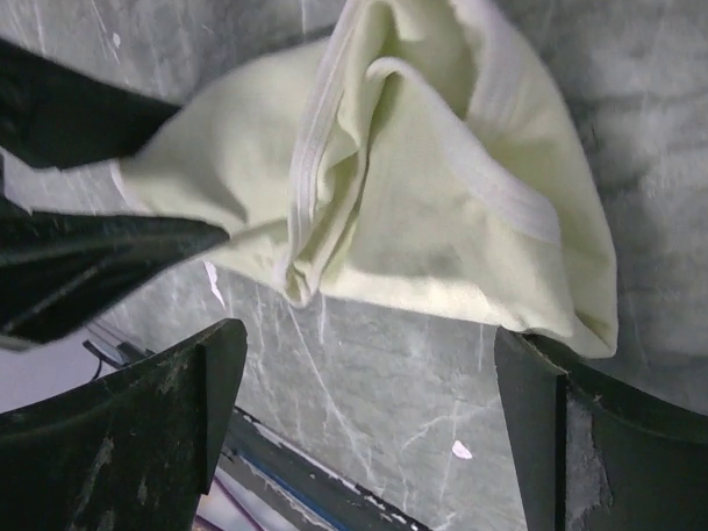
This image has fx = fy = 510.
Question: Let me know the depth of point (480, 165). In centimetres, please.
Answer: 11.2

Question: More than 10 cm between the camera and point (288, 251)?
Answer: Yes.

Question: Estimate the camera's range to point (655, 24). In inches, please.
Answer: 3.4

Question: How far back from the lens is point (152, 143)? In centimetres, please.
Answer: 20.7

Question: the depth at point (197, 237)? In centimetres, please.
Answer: 18.6

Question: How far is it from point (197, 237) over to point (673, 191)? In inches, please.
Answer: 5.9

